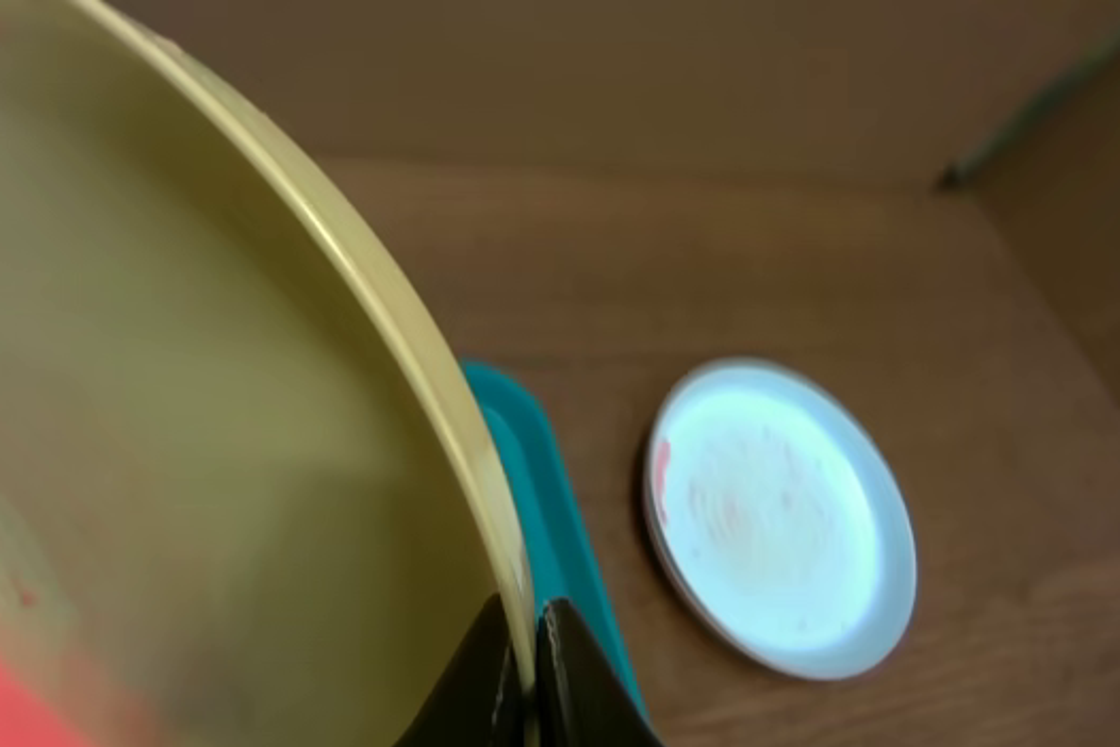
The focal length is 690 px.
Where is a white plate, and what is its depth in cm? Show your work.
Position in the image: (778, 513)
Endpoints: (665, 405), (900, 639)
Size in the image = sqrt((900 - 665)**2 + (639 - 405)**2) = 332 px
Actual size ~ 18.4 cm
Depth = focal length * actual size / size in the image = 690 * 18.4 / 332 = 38.2 cm
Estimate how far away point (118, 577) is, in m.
0.12
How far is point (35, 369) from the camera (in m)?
0.11
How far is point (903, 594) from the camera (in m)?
0.40
